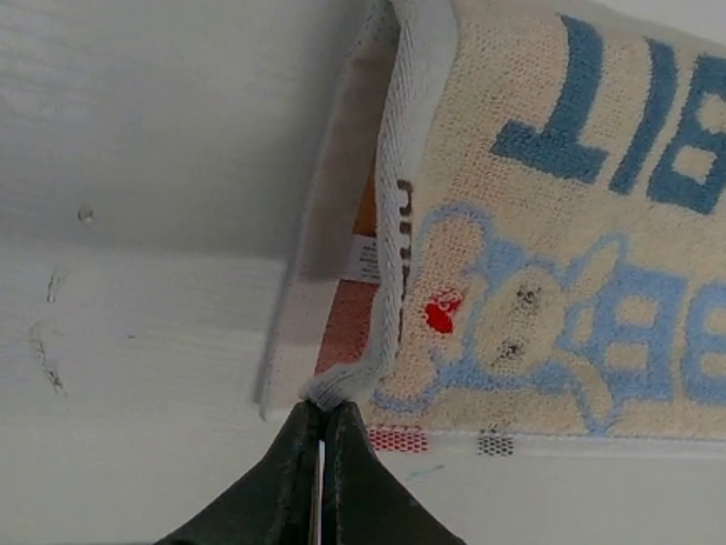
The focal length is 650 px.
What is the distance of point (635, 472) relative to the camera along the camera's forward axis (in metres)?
0.297

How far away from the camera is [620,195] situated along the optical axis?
0.603 feet

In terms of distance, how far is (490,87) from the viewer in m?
0.152

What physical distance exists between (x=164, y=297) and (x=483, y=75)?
10.2cm

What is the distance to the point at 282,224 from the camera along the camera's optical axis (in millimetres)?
176

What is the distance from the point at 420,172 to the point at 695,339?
0.423ft

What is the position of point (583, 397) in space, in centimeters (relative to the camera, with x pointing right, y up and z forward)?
(7.1, -4.0, 20.8)

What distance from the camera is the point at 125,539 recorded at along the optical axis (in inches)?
9.12

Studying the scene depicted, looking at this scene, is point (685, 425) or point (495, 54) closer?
point (495, 54)

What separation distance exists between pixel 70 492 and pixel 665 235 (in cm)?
20.8

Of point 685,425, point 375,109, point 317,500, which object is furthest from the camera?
point 685,425

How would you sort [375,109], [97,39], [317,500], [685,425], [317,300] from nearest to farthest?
[317,500] < [97,39] < [375,109] < [317,300] < [685,425]

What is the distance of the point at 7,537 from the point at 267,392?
0.343 feet

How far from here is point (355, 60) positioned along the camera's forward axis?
154 millimetres

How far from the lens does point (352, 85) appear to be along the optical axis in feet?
0.515

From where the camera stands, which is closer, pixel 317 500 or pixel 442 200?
pixel 317 500

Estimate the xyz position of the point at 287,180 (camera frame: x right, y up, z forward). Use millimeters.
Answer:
(-20, 24, 169)

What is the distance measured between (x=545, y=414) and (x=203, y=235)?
117 mm

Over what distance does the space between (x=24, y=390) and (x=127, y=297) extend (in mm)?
44

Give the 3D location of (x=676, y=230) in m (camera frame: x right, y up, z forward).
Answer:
(0.097, 0.013, 0.199)

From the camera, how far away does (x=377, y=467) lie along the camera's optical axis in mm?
101

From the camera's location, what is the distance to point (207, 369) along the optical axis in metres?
0.197

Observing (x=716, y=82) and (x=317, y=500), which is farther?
(x=716, y=82)
